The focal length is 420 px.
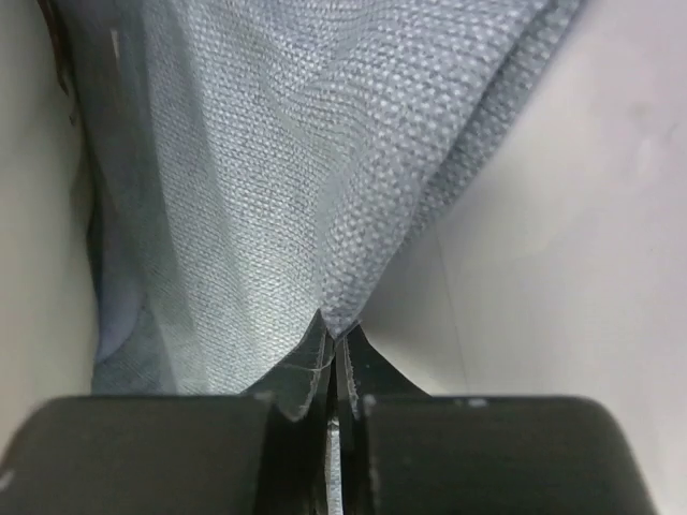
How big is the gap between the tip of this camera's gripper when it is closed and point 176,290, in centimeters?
7.1

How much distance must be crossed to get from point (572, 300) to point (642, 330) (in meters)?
0.014

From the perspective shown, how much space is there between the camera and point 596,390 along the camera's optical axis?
0.311 ft

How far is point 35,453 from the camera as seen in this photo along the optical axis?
0.031m

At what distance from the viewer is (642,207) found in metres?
0.081

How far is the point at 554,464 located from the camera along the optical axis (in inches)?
1.19

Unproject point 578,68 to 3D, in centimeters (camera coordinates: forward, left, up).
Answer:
(8.4, -4.8, 3.9)

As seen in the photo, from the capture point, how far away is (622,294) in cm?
8.7

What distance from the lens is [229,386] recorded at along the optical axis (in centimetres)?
17.0

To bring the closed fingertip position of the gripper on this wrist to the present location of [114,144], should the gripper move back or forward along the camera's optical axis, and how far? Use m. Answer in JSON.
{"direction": "forward", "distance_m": 0.022}

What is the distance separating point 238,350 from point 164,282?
4.6 cm

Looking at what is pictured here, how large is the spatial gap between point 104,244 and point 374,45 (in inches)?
5.62

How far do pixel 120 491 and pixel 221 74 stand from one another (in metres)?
0.135

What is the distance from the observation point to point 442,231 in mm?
117

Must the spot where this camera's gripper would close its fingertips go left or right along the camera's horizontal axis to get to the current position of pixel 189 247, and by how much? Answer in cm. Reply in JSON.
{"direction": "left", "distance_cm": 5.7}

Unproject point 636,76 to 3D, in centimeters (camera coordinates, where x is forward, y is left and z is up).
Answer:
(7.8, -5.5, 3.4)

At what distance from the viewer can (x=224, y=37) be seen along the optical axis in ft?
0.440

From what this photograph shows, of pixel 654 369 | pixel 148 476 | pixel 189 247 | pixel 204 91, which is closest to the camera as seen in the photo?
pixel 148 476

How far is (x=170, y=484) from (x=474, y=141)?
0.096m

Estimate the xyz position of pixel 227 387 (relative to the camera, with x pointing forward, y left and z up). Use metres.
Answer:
(0.171, 0.047, -0.053)

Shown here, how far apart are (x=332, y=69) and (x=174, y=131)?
0.074 metres

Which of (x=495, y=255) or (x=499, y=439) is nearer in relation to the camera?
(x=499, y=439)

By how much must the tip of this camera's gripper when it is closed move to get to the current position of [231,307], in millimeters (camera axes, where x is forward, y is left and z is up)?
(11, 40, 2)

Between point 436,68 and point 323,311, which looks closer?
point 436,68

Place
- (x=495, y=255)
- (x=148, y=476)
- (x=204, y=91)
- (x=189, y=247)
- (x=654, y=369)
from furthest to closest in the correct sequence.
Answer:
(x=189, y=247) → (x=204, y=91) → (x=495, y=255) → (x=654, y=369) → (x=148, y=476)

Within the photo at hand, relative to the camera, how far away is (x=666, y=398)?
85 millimetres

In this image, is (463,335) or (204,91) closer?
(463,335)
